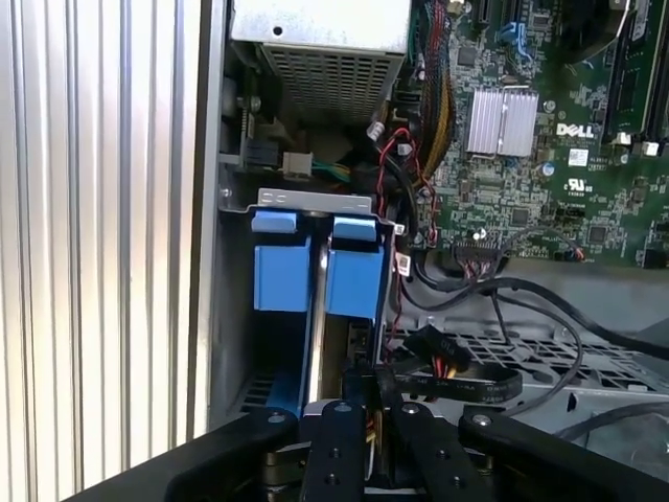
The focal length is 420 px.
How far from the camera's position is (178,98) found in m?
0.31

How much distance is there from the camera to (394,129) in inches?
10.98

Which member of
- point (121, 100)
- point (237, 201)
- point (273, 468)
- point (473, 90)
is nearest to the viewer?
point (273, 468)

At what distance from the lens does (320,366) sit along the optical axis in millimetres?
175

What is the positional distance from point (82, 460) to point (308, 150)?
12.20 inches

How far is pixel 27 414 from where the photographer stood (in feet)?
1.09

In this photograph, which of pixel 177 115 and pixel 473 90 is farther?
pixel 177 115

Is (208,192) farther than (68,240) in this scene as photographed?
No

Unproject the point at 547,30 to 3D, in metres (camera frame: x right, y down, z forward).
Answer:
(0.145, -0.154, 0.279)

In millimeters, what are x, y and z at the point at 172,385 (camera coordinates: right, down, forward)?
(-129, 103, 331)

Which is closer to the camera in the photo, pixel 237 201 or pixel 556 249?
pixel 237 201

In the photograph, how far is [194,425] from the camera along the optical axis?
0.16 meters

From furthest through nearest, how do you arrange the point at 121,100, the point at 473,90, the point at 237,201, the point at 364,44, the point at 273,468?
the point at 121,100, the point at 473,90, the point at 237,201, the point at 364,44, the point at 273,468

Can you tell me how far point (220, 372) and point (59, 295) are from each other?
212mm

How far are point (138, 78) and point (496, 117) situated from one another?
26.0cm

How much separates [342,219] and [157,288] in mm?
221

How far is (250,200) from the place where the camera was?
0.17m

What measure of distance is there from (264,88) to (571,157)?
0.745 feet

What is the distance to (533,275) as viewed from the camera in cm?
31.4

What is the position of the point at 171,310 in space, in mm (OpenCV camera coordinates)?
(-128, 42, 326)

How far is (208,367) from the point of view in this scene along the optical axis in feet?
0.53

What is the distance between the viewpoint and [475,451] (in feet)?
0.32

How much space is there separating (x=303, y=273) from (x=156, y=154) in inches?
8.24
